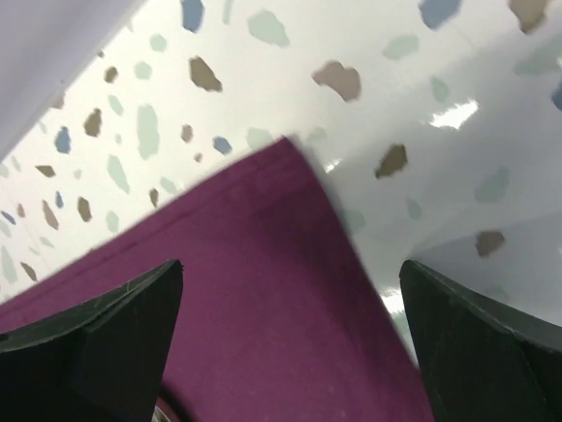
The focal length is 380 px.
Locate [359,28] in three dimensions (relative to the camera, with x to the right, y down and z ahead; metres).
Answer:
(0.028, -0.064, 0.134)

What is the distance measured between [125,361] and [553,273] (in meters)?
0.137

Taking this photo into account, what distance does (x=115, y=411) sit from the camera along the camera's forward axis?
93 millimetres

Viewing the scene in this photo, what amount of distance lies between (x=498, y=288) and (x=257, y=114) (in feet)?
0.380

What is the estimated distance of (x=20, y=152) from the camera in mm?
253

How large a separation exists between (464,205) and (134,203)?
167 mm

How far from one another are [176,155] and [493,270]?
0.147m

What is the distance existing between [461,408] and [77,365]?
3.57 inches

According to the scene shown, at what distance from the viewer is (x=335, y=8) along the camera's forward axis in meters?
0.136

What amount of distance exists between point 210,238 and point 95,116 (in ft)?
0.304

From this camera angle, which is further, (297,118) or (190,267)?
(190,267)

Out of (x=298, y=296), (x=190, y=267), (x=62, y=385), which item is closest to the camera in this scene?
(x=62, y=385)

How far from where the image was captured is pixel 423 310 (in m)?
0.121

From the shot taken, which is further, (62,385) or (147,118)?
(147,118)

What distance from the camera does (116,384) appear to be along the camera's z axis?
3.70 inches

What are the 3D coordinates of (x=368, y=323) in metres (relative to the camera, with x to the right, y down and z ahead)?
(0.038, 0.049, 0.163)

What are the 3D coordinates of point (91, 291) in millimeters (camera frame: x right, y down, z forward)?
(-128, 54, 258)

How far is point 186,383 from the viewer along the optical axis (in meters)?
0.238

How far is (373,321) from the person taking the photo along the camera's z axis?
0.531ft

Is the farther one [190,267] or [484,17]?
[190,267]

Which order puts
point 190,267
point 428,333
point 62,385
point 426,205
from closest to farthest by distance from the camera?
1. point 62,385
2. point 428,333
3. point 426,205
4. point 190,267

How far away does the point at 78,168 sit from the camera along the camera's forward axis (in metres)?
0.228

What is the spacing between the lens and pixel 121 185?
21.5cm
